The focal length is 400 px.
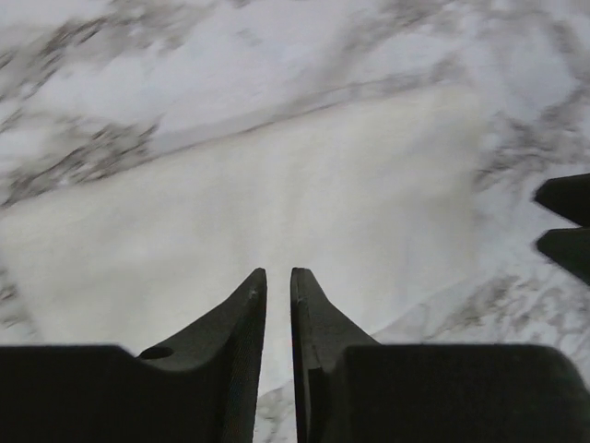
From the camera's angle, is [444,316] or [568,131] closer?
[444,316]

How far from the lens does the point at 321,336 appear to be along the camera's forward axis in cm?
8.3

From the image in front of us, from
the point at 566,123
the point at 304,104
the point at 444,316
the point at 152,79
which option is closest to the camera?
the point at 152,79

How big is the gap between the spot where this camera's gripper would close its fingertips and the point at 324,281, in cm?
14.0

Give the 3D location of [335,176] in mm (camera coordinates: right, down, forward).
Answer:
(28, -31, 276)

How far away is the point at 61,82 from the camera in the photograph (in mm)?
195

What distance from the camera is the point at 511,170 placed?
36.3 cm

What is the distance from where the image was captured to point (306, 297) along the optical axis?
0.358 feet

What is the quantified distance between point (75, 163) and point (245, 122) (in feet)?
0.313

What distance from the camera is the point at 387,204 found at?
301mm

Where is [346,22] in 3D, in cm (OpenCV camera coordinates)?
(3.4, -13.0, 26.2)

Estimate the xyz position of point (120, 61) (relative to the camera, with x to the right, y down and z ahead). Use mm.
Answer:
(-90, -82, 206)

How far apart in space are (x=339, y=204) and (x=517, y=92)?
20.8 cm

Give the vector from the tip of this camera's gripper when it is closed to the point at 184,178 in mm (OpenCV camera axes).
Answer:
(-57, -45, 81)

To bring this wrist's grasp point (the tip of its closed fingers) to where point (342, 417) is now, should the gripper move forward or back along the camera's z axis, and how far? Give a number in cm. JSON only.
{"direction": "back", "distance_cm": 11.4}

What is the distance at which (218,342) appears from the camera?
3.10 inches

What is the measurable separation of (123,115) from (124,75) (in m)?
0.021

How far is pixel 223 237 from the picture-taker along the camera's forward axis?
0.806 ft

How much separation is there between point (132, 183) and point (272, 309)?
0.118 metres

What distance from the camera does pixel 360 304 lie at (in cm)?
30.3

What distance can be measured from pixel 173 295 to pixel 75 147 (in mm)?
97

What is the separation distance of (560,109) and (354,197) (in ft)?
0.831

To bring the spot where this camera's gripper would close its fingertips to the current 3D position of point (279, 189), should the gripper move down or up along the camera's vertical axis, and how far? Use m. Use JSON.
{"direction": "up", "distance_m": 0.041}

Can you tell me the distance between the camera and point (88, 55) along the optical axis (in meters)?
0.199

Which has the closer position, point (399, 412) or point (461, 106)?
point (399, 412)

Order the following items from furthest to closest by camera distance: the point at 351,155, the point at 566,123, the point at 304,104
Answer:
the point at 566,123 > the point at 351,155 > the point at 304,104

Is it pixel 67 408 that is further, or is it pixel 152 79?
pixel 152 79
